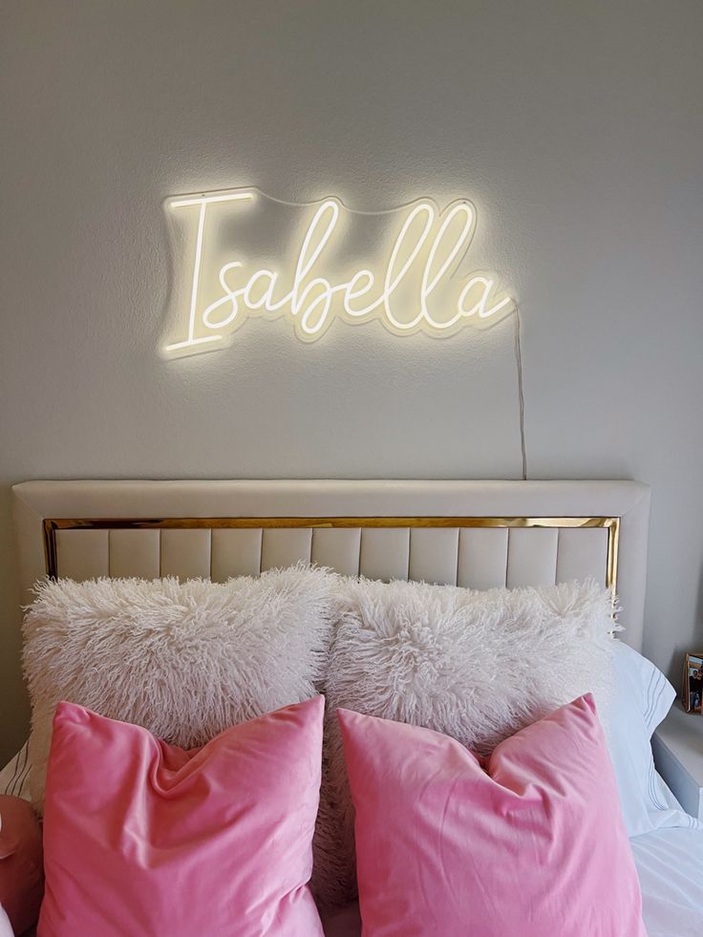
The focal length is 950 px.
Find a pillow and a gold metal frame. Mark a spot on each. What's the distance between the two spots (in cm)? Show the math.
Pillow: at (455, 673), depth ~ 194.7 cm
Gold metal frame: at (345, 521), depth ~ 235.1 cm
Offset in the image plane ~ 36.6 cm
Depth offset = 235.1 - 194.7 = 40.4 cm
Straight-line distance = sqrt(offset in the image plane**2 + depth offset**2) = sqrt(36.6**2 + 40.4**2) = 54.5 cm
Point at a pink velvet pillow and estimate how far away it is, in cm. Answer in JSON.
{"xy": [489, 832], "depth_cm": 173.2}
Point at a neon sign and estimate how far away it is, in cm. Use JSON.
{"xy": [331, 283], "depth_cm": 235.7}
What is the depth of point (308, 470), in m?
2.417
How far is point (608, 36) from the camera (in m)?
2.317
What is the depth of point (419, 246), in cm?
234.6
